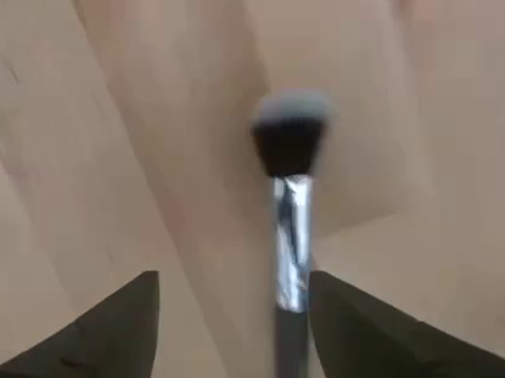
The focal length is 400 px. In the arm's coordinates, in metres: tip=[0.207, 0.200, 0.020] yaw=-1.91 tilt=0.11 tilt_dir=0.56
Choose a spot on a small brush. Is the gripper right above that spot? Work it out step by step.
Small brush: at (293, 111)
Going straight down, the gripper lands at: (237, 243)
Gap right in the image ~ 0.018 m
Gap up in the image ~ 0.046 m
Image right, in the arm's axes = (cos(yaw), sin(yaw)) = (cos(-1.91), sin(-1.91)) = (-0.333, -0.943)
Image up, in the arm's axes = (-sin(yaw), cos(yaw)) = (0.943, -0.333)
Move = gap right * image right + gap up * image up = 0.018 * (-0.333, -0.943) + 0.046 * (0.943, -0.333) = (0.037, -0.032) m
Target = tip + move = (0.207, 0.200) + (0.037, -0.032) = (0.244, 0.168) m
Length of the move = sqrt(0.037**2 + (-0.032)**2) = 0.049 m
Lined up (within 0.02 m)? 0.049 >= 0.02, so no
